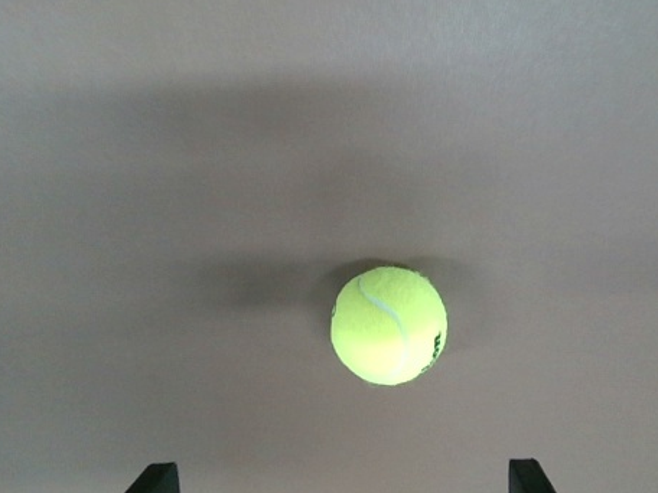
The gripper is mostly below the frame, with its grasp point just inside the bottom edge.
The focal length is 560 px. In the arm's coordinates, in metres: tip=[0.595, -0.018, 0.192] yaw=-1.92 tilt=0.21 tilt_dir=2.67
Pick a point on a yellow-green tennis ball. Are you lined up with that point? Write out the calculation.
Yellow-green tennis ball: at (388, 326)
Going straight down, the gripper lands at: (365, 286)
Offset right in the image: about 0.012 m
Offset up in the image: about -0.017 m
Image right, in the arm's axes = (cos(yaw), sin(yaw)) = (cos(-1.92), sin(-1.92)) = (-0.342, -0.940)
Image up, in the arm's axes = (-sin(yaw), cos(yaw)) = (0.940, -0.342)
Move = offset right * image right + offset up * image up = 0.012 * (-0.342, -0.940) + (-0.017) * (0.940, -0.342) = (-0.020, -0.005) m
Goal = tip + move = (0.595, -0.018) + (-0.020, -0.005) = (0.575, -0.023) m
Distance to move = sqrt((-0.020)^2 + (-0.005)^2) = 0.021 m
Lined up (within 0.02 m)? 0.021 >= 0.02, so no
